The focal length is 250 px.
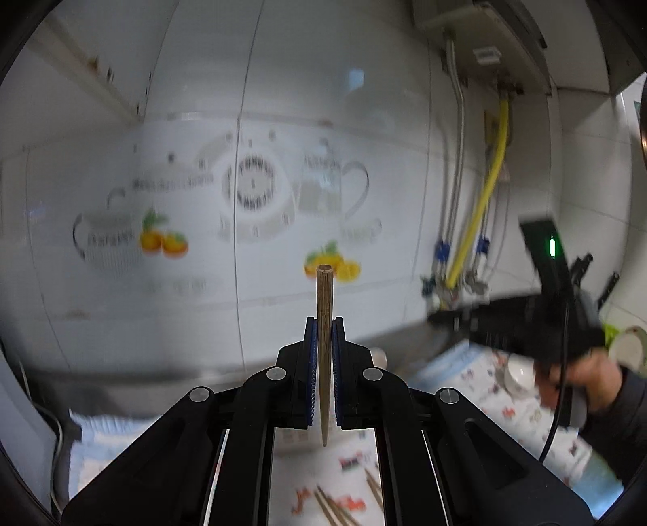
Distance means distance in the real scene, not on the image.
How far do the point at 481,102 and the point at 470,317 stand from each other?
572 millimetres

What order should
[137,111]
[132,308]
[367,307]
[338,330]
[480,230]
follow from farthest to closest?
[480,230] → [367,307] → [132,308] → [137,111] → [338,330]

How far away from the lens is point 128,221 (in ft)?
0.749

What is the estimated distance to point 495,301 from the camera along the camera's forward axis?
220 millimetres

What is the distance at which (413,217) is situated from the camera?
42.9cm

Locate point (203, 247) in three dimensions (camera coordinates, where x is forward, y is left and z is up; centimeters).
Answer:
(28.4, 15.3, 1.8)

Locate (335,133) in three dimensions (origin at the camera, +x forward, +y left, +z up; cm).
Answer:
(31.6, -1.3, 17.9)

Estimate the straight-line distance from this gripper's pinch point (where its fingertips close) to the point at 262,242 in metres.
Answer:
0.215

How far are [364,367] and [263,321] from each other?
0.294 metres

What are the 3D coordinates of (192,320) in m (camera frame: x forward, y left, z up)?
(0.303, 0.184, -0.081)

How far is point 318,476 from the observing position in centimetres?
26.8

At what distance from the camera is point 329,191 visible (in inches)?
13.41

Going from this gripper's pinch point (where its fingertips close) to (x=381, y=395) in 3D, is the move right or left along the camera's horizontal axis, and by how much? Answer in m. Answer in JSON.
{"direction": "right", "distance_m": 0.018}

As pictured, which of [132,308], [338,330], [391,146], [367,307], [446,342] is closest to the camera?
[338,330]

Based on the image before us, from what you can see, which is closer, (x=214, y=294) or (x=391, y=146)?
(x=214, y=294)

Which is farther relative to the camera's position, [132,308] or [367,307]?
[367,307]

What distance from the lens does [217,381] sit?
31.4 cm

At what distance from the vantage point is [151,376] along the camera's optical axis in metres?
0.285

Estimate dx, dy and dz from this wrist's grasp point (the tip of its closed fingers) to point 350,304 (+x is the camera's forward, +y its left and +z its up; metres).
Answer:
(0.290, -0.042, -0.038)

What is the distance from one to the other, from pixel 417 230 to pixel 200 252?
14.45 inches

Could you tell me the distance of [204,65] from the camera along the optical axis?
0.681 ft

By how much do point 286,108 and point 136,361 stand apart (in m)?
0.421

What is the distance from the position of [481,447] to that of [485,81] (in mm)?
674

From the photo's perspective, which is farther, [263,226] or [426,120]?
[426,120]

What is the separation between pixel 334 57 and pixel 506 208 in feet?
1.854

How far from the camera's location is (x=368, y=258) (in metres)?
0.408

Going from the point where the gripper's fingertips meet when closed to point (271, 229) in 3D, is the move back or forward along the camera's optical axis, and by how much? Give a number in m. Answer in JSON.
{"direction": "forward", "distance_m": 0.190}
